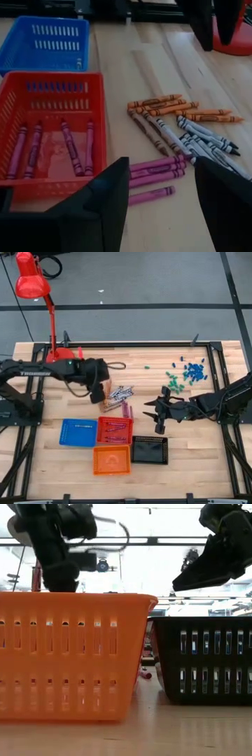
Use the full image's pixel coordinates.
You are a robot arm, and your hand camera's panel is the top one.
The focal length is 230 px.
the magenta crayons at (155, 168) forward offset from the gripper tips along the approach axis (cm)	13.1
